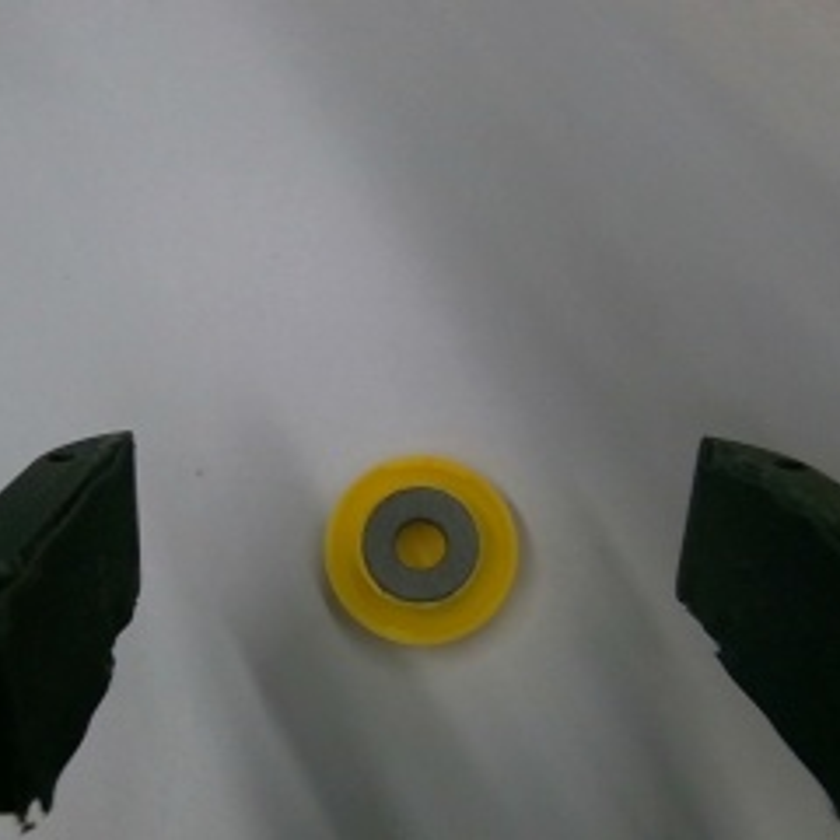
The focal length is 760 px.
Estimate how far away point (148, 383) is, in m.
0.142
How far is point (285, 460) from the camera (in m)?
0.133
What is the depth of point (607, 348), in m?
0.132
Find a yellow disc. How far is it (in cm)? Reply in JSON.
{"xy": [414, 621], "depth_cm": 11.6}
